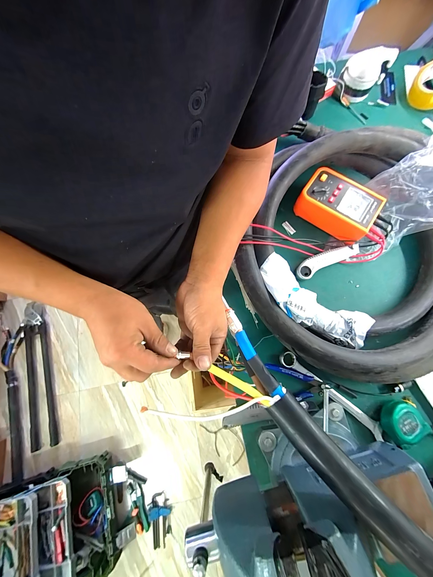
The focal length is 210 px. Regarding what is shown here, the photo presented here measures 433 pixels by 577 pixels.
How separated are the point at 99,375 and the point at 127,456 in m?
0.458

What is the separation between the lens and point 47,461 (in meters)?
1.117

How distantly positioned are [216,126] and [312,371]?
41.7cm

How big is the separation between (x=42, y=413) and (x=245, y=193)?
1.573 m

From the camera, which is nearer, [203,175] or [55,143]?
[55,143]

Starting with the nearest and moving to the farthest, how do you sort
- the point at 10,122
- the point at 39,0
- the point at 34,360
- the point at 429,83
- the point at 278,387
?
1. the point at 39,0
2. the point at 10,122
3. the point at 278,387
4. the point at 429,83
5. the point at 34,360

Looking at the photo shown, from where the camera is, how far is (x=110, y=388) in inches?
47.85

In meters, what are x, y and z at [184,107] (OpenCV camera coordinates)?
(-0.025, -0.143, 0.164)

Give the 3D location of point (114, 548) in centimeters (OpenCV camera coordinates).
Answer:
(-46.1, 118.2, 95.7)

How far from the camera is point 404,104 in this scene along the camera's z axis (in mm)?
616

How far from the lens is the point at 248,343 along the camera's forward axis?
29.0 centimetres

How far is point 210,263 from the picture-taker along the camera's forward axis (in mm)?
292

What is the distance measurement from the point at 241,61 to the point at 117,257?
0.728 ft

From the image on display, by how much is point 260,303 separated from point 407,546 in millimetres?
300

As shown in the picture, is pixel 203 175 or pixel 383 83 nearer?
pixel 203 175

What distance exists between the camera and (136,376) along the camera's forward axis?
0.246 metres

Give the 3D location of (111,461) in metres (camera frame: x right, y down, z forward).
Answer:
(-0.556, 0.913, 1.111)

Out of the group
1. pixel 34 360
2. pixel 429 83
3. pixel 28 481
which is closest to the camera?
pixel 429 83

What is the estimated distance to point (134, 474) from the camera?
1105 mm

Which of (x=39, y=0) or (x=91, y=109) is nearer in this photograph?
(x=39, y=0)

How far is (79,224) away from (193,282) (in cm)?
14.6

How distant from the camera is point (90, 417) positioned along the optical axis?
118.2 centimetres

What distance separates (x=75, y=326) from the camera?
131.2 centimetres
